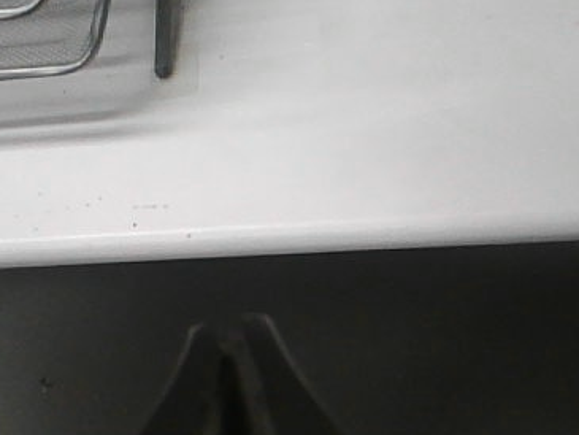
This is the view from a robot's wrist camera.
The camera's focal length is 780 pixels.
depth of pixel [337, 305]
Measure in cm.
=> 119 centimeters.
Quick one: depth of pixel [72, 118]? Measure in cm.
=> 46 centimeters.
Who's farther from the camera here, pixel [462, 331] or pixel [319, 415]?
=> Pixel [462, 331].
